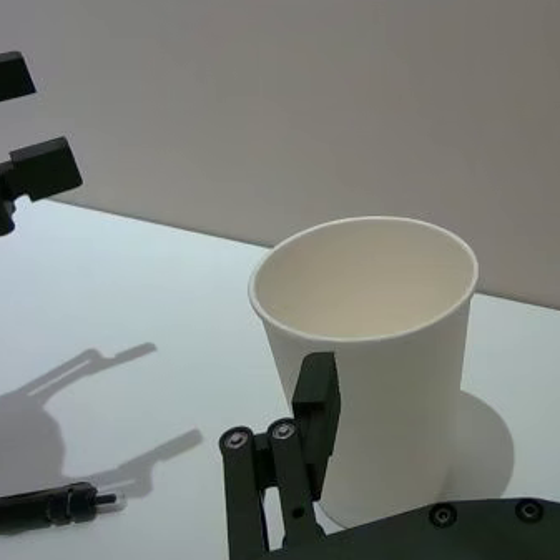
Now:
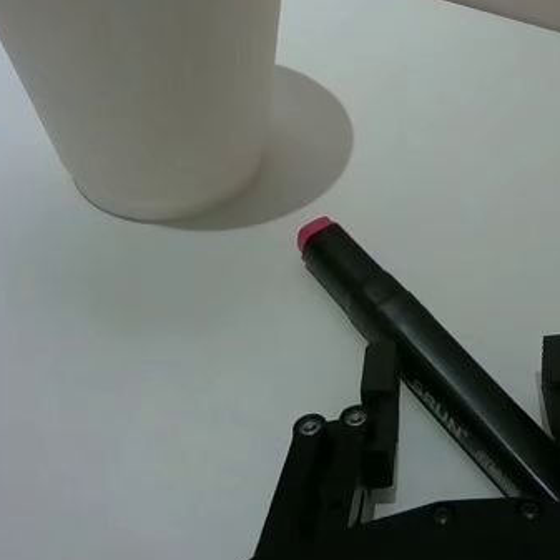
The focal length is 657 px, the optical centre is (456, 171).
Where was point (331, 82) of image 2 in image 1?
[494, 400]
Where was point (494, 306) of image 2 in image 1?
out of view
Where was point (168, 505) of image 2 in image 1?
out of view
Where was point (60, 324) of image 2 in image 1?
out of view
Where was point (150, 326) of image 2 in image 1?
out of view
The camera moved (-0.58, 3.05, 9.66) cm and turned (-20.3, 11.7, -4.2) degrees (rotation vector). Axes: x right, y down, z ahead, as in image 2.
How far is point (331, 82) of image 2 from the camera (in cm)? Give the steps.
Match in image 1: (494, 400)
Lens distortion: small
With the camera's turn undone = (494, 400) rotated by (20.3, -11.7, 4.2) degrees = (352, 156)
Parallax in y = 156 − 82 = 74 px
Pixels from centre = 156 − 171 = -15 px
Depth = (focal length × move down − pixels from centre × move ahead) ÷ parallax = (657 × 3.05 − (-15) × 9.66) ÷ 74 = (2003.85 − (-144.9)) ÷ 74 = 2148.75 ÷ 74 = 29.0 cm
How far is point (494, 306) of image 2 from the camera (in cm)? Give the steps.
Match in image 1: out of view, so can't triangulate
Depth by eye ≈ 22.5 cm
